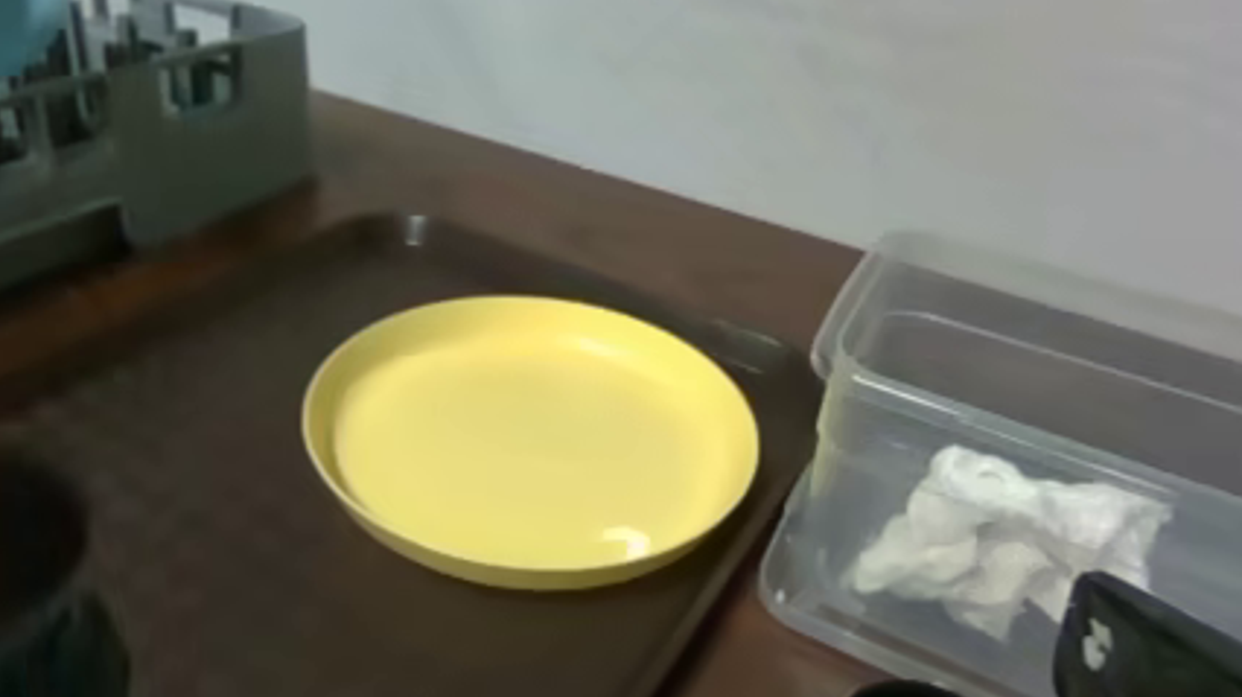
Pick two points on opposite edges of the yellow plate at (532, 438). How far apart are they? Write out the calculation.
Real size: about 18.1 cm
Opposite edges: (307, 443), (756, 443)
Apparent size = 756 - 307 = 449 px
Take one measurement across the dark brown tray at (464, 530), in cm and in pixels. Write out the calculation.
Real size: about 24.5 cm
Opposite edges: (91, 530), (762, 530)
Apparent size = 762 - 91 = 671 px
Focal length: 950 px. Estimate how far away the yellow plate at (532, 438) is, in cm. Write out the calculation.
Distance = focal length * real size / apparent size = 950 * 18.1 / 449 = 38.3 cm
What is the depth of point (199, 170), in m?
0.549
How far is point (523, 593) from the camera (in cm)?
32.8
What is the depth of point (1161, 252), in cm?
52.2
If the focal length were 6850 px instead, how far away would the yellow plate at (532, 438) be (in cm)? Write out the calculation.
Distance = focal length * real size / apparent size = 6850 * 18.1 / 449 = 276.1 cm
